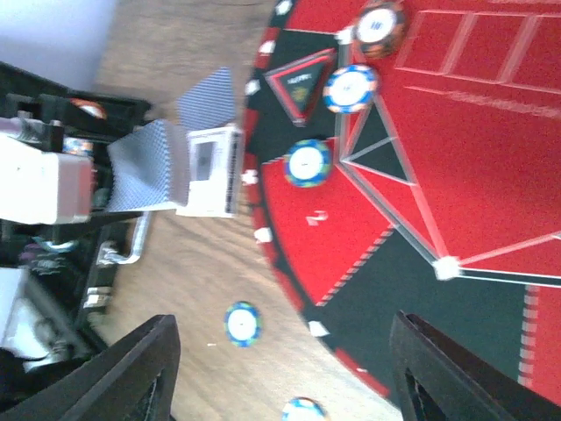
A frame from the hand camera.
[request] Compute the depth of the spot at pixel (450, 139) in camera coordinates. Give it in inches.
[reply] It's about 9.1 inches away.
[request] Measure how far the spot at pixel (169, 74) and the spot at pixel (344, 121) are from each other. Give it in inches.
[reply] 10.7 inches or so.
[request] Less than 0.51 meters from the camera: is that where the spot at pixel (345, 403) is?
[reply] Yes
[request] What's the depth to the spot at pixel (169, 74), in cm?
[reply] Depth: 44.0 centimeters.
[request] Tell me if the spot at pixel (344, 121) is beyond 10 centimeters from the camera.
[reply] Yes
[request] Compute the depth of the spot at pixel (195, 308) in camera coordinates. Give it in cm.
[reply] Approximately 35.6 centimeters.
